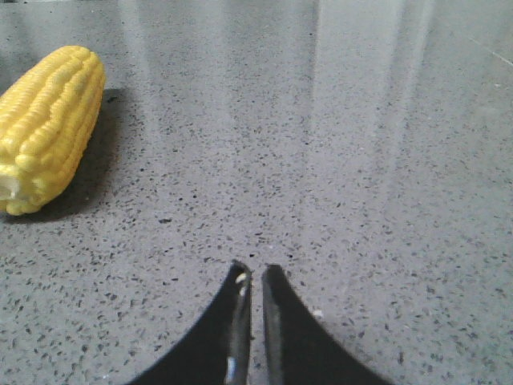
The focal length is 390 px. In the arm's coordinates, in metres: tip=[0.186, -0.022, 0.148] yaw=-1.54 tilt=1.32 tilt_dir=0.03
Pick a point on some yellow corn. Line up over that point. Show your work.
Yellow corn: pixel (50, 107)
Going straight down, the gripper lands at: (262, 328)
Offset right in the picture ≈ -0.105 m
Offset up in the picture ≈ 0.113 m
Picture right, in the arm's axes = (cos(yaw), sin(yaw)) = (cos(-1.54), sin(-1.54)) = (0.031, -1.000)
Picture up, in the arm's axes = (-sin(yaw), cos(yaw)) = (1.000, 0.031)
Move = offset right * picture right + offset up * picture up = -0.105 * (0.031, -1.000) + 0.113 * (1.000, 0.031) = (0.110, 0.109) m
New position = tip + move = (0.186, -0.022) + (0.110, 0.109) = (0.296, 0.087) m
Distance to move = sqrt(0.110^2 + 0.109^2) = 0.155 m
Already lined up (within 0.02 m)? 0.155 >= 0.02, so no
